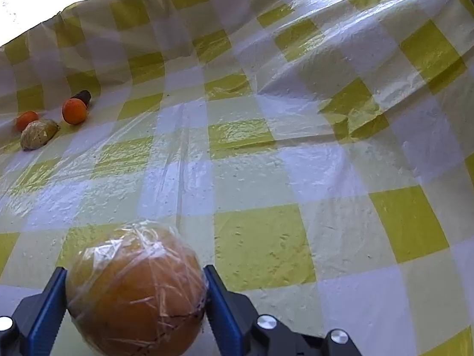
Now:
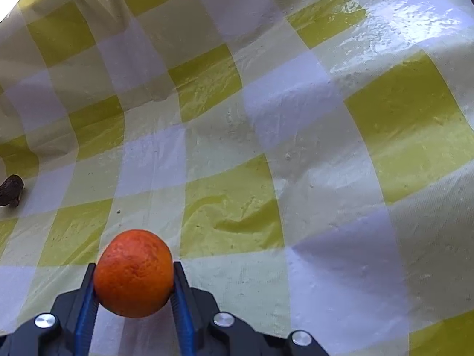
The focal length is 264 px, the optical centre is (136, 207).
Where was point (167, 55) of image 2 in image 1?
[192, 32]
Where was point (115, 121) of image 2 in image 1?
[158, 66]
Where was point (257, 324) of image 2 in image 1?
[245, 110]
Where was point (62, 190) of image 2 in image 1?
[124, 96]
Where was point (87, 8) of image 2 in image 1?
[148, 1]
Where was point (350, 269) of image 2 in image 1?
[282, 92]
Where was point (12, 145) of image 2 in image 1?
[83, 75]
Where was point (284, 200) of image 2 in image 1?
[251, 80]
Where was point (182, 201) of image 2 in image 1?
[203, 87]
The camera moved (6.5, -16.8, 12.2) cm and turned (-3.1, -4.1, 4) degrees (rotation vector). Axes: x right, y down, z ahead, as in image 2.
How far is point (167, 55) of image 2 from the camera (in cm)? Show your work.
In image 1: (192, 32)
Lens distortion: too large to triangulate
Depth: about 19.8 cm
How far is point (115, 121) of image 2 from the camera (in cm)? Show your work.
In image 1: (158, 66)
Lens distortion: too large to triangulate
Depth: about 24.3 cm
